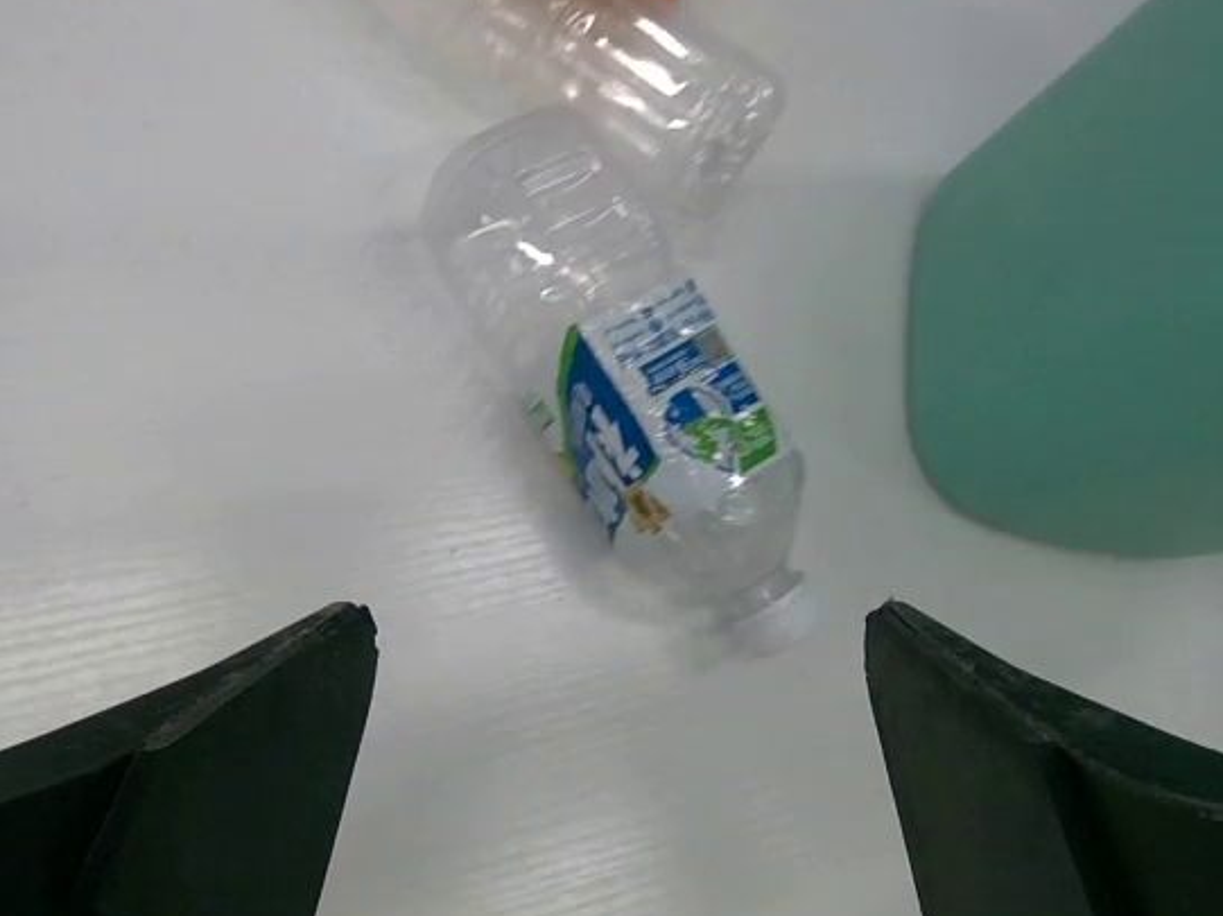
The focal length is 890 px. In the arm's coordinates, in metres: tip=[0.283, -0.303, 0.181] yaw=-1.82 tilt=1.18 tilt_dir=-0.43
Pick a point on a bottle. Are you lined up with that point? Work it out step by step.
Bottle: pixel (545, 243)
Where the gripper would land if it went straight down: (437, 687)
Gap right in the image: about 0.014 m
Gap up in the image: about 0.134 m
Image right, in the arm's axes = (cos(yaw), sin(yaw)) = (cos(-1.82), sin(-1.82)) = (-0.247, -0.969)
Image up, in the arm's axes = (-sin(yaw), cos(yaw)) = (0.969, -0.247)
Move = gap right * image right + gap up * image up = 0.014 * (-0.247, -0.969) + 0.134 * (0.969, -0.247) = (0.126, -0.047) m
Target = tip + move = (0.283, -0.303) + (0.126, -0.047) = (0.409, -0.350) m
Length of the move = sqrt(0.126^2 + (-0.047)^2) = 0.134 m
Lined up (within 0.02 m)? 0.134 >= 0.02, so no
